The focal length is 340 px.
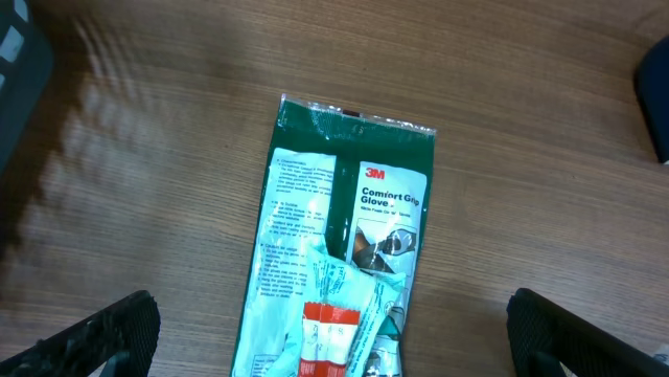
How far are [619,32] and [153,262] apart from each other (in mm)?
503

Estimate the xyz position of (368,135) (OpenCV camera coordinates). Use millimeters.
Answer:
(28, -46, 290)

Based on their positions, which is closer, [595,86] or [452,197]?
[452,197]

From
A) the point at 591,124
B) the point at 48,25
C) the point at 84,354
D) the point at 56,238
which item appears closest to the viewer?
the point at 84,354

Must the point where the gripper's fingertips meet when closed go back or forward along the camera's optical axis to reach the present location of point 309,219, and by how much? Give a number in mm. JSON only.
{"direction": "forward", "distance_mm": 168}

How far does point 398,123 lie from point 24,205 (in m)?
0.302

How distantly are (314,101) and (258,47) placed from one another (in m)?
0.069

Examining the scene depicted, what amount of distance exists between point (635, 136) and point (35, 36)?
0.536 m

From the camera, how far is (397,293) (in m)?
0.234

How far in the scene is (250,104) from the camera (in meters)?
0.289

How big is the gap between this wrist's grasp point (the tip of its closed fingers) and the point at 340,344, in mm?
119

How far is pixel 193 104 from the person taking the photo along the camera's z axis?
28.2 cm

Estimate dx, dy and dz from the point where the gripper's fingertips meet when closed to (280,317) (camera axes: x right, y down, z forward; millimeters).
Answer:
(-39, 60, 152)

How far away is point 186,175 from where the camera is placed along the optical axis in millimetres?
271

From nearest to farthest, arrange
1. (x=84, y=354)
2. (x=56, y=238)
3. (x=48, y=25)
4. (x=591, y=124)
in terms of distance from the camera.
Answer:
(x=84, y=354) < (x=56, y=238) < (x=48, y=25) < (x=591, y=124)

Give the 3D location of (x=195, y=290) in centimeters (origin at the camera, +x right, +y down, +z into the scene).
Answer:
(-10.6, 7.7, 25.7)

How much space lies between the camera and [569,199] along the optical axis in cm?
31.5

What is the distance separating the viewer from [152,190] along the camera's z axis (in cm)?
26.6

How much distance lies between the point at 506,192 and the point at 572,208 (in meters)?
0.068

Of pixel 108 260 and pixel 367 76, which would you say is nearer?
pixel 108 260

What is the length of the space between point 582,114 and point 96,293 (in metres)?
0.456

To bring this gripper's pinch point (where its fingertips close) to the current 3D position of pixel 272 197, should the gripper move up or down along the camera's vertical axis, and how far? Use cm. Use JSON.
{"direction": "up", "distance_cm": 2.7}

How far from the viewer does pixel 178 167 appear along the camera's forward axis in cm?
27.2

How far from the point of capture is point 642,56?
355 mm

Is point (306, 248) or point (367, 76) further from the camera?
point (367, 76)

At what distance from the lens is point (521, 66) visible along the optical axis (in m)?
0.333

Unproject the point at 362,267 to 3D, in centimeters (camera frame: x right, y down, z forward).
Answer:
(2.1, 6.0, 26.2)
